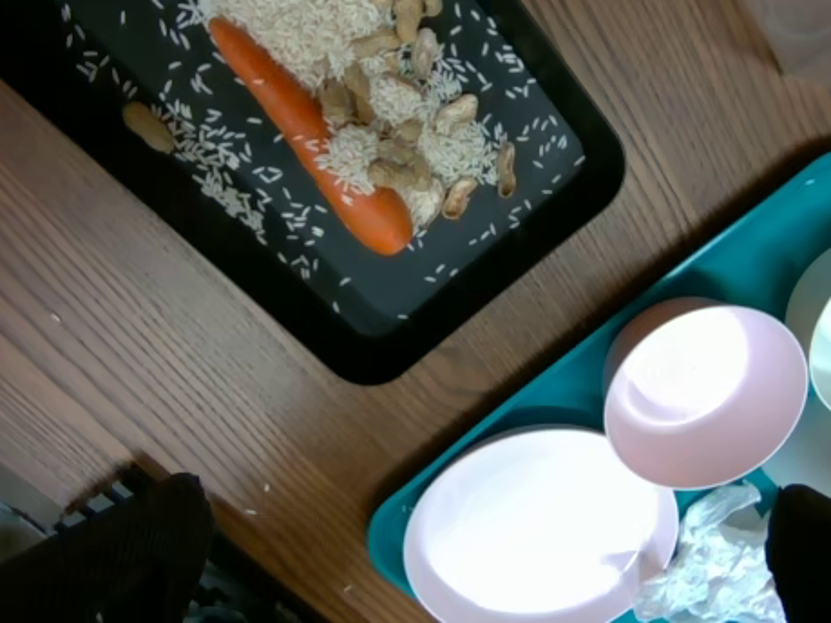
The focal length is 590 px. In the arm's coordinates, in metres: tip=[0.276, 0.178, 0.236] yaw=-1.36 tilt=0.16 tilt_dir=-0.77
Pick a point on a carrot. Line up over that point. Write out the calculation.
Carrot: at (373, 214)
Going straight down, the gripper lands at: (430, 204)
Gap right in the picture ≈ -0.029 m
Gap up in the picture ≈ 0.000 m
Picture right, in the arm's axes = (cos(yaw), sin(yaw)) = (cos(-1.36), sin(-1.36)) = (0.209, -0.978)
Picture up, in the arm's axes = (-sin(yaw), cos(yaw)) = (0.978, 0.209)
Move = gap right * picture right + gap up * picture up = -0.029 * (0.209, -0.978) + 0.000 * (0.978, 0.209) = (-0.006, 0.028) m
Goal = tip + move = (0.276, 0.178) + (-0.006, 0.028) = (0.270, 0.206) m
Distance to move = sqrt((-0.006)^2 + 0.028^2) = 0.029 m
Already lined up (within 0.02 m)? 0.029 >= 0.02, so no
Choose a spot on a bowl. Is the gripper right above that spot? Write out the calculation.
Bowl: at (703, 361)
Going straight down, the gripper lands at: (430, 204)
Gap right in the picture ≈ 0.168 m
Gap up in the picture ≈ -0.102 m
Picture right, in the arm's axes = (cos(yaw), sin(yaw)) = (cos(-1.36), sin(-1.36)) = (0.209, -0.978)
Picture up, in the arm's axes = (-sin(yaw), cos(yaw)) = (0.978, 0.209)
Move = gap right * picture right + gap up * picture up = 0.168 * (0.209, -0.978) + (-0.102) * (0.978, 0.209) = (-0.065, -0.186) m
Goal = tip + move = (0.276, 0.178) + (-0.065, -0.186) = (0.211, -0.008) m
Distance to move = sqrt((-0.065)^2 + (-0.186)^2) = 0.197 m
Lined up (within 0.02 m)? 0.197 >= 0.02, so no
